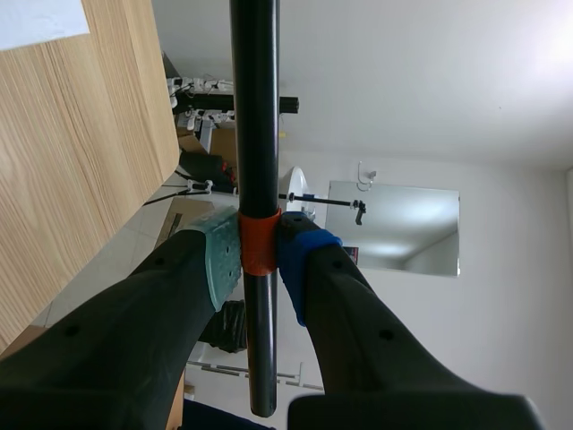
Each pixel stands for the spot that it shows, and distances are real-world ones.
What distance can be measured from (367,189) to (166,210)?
1.325 meters

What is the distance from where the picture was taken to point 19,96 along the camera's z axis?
32.2 cm

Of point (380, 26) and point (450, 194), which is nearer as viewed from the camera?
point (380, 26)

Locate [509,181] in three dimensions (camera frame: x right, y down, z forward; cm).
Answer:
(147.1, -21.4, 234.3)

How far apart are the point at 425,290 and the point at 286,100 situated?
148.9 centimetres

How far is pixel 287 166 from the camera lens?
2513 millimetres

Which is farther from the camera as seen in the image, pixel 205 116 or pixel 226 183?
pixel 226 183

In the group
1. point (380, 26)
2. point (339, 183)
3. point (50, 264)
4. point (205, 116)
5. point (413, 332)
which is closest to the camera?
point (50, 264)

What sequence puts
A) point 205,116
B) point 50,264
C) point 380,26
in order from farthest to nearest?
point 205,116 → point 380,26 → point 50,264

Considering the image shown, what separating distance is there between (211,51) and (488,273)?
209.7 centimetres

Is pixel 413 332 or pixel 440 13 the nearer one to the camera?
pixel 440 13

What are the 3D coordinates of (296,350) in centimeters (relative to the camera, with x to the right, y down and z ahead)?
(2.8, 82.1, 208.5)

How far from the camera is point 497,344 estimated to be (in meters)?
2.148

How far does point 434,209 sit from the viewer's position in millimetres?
2369

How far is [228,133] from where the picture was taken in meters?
2.237

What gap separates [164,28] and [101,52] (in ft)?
4.369

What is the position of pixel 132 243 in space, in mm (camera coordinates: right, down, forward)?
(-757, 143, 1651)

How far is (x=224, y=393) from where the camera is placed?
6.513 ft

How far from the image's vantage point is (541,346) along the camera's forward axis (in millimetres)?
2121

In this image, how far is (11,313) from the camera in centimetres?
33.4

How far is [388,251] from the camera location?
2.384 meters

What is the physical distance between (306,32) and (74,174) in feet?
4.386

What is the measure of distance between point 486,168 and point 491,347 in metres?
1.159
